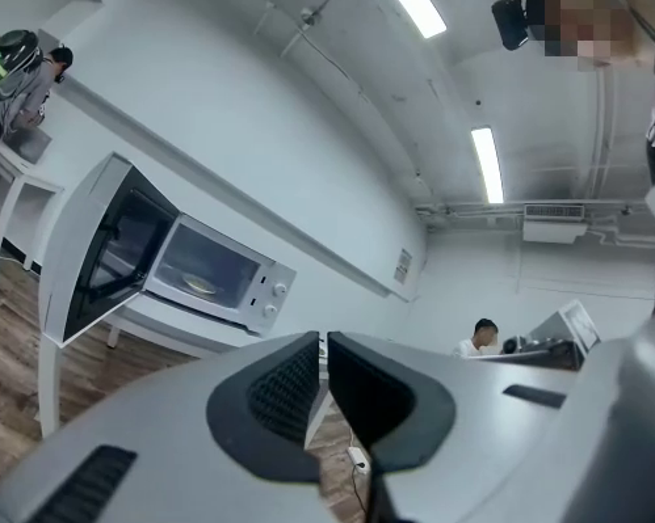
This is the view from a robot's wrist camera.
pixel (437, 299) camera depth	3460 millimetres
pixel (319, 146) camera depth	1960 millimetres
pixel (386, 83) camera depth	1673 millimetres
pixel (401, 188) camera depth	3057 millimetres
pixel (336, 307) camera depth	2599 millimetres
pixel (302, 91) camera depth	1702 millimetres
